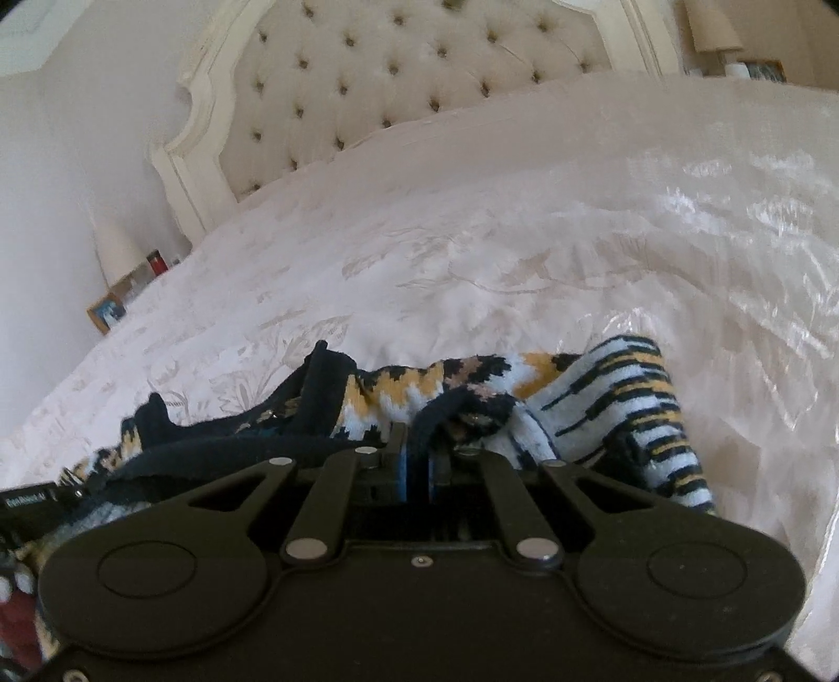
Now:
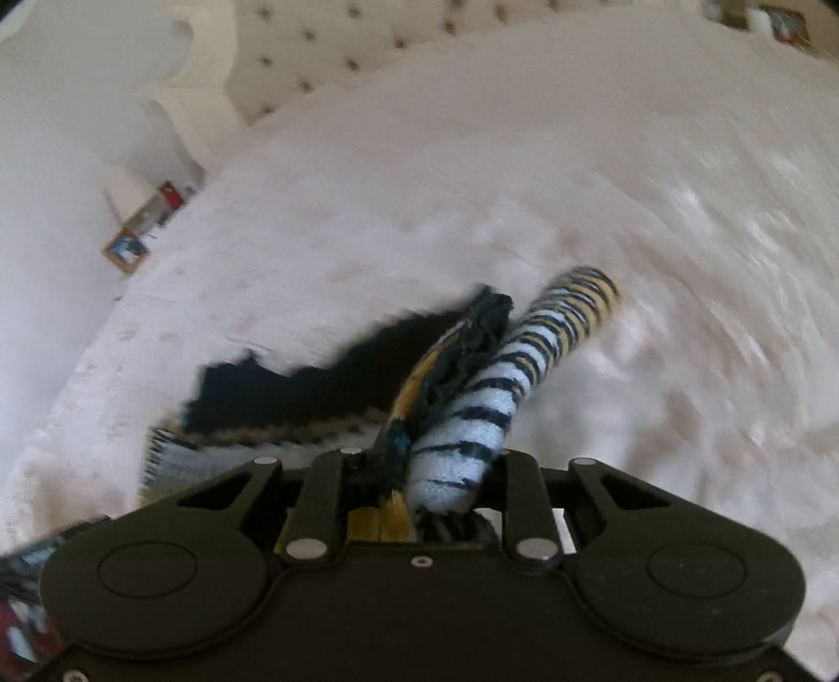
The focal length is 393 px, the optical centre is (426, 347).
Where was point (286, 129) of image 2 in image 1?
[268, 202]
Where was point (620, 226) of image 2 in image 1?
[600, 237]
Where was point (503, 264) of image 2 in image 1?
[453, 292]
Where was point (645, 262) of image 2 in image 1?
[636, 265]
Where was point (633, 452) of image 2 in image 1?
hidden
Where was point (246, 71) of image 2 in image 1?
[238, 144]
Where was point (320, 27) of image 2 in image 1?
[310, 103]
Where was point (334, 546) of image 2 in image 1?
on the gripper
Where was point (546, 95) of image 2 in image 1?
[521, 147]
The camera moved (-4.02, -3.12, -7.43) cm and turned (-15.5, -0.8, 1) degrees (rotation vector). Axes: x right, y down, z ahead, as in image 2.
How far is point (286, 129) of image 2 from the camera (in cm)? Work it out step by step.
In image 1: (268, 202)
Lens distortion: too large to triangulate
Estimated depth ≈ 84.2 cm
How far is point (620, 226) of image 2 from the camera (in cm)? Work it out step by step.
In image 1: (600, 237)
Lens distortion: too large to triangulate
Estimated depth ≈ 25.9 cm
